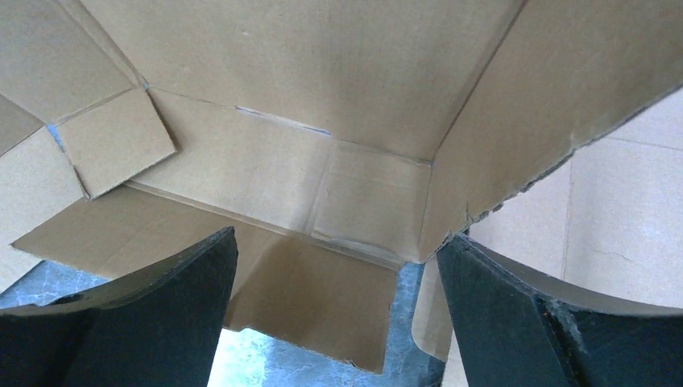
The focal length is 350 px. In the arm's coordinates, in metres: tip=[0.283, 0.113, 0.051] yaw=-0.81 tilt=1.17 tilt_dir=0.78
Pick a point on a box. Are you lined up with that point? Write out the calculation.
Box: at (333, 125)
Spot straight below the gripper: (339, 242)
Offset right in the picture ≈ -0.003 m
Offset up in the picture ≈ 0.059 m
Picture right, in the arm's axes = (cos(yaw), sin(yaw)) = (cos(-0.81), sin(-0.81)) = (0.689, -0.724)
Picture up, in the arm's axes = (-sin(yaw), cos(yaw)) = (0.724, 0.689)
Move = offset right × picture right + offset up × picture up = -0.003 × (0.689, -0.724) + 0.059 × (0.724, 0.689) = (0.041, 0.043) m
Target = tip + move = (0.283, 0.113) + (0.041, 0.043) = (0.324, 0.156) m
Length of the move = √(0.041² + 0.043²) = 0.059 m
Lined up (within 0.02 m)? 0.059 ≥ 0.02, so no
